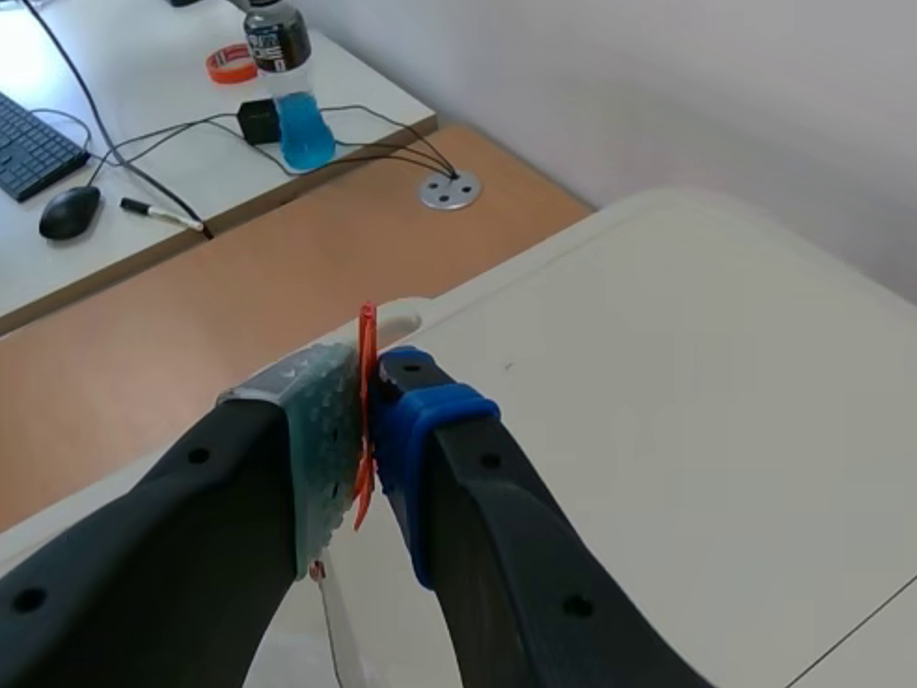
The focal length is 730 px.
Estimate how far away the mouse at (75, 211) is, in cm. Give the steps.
Physical span ≈ 8.0 cm
Endpoints: (39, 230), (99, 200)
Span in pixels = √((99 - 39)² + (230 - 200)²) = 67 px
Distance = focal length · physical span / span in pixels = 730 · 8.0 / 67 = 87.2 cm
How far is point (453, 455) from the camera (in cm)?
9.3
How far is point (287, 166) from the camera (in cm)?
94.3
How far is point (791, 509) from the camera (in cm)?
34.2
